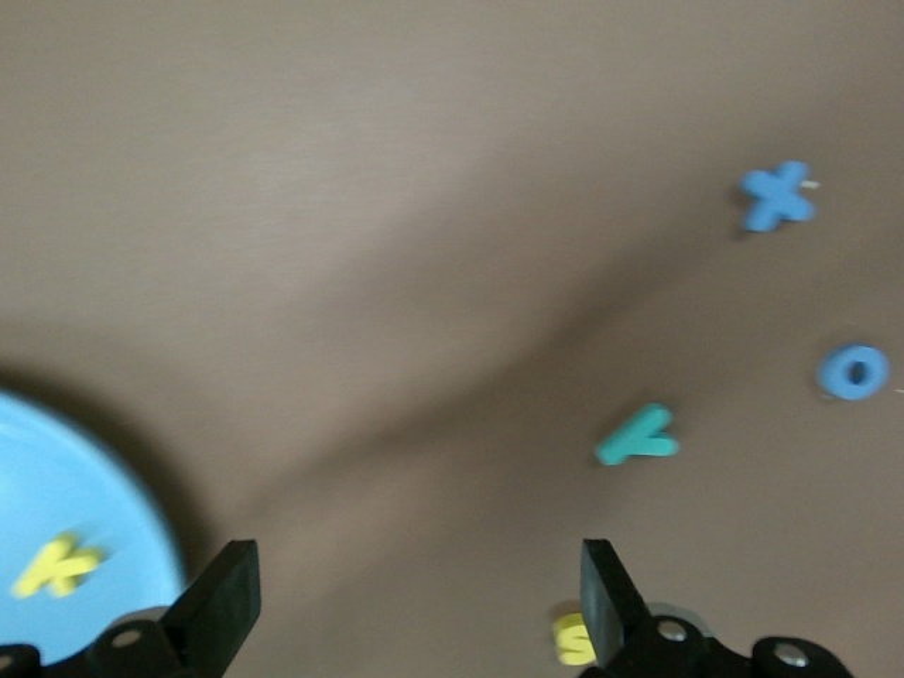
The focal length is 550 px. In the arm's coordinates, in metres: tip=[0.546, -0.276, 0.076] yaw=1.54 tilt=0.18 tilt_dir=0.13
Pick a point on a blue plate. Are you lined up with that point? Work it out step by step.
Blue plate: pixel (64, 483)
Where the gripper would land: (427, 434)
Error right in the image ≈ -0.159 m
Error up in the image ≈ -0.015 m
Image right, in the arm's axes = (cos(yaw), sin(yaw)) = (cos(1.54), sin(1.54)) = (0.031, 1.000)
Image up, in the arm's axes = (-sin(yaw), cos(yaw)) = (-1.000, 0.031)
Move = error right × image right + error up × image up = -0.159 × (0.031, 1.000) + (-0.015) × (-1.000, 0.031) = (0.010, -0.159) m
New position = tip + move = (0.546, -0.276) + (0.010, -0.159) = (0.556, -0.435) m
Length of the move = √(0.010² + (-0.159)²) = 0.159 m
Lined up (within 0.02 m)? 0.159 ≥ 0.02, so no
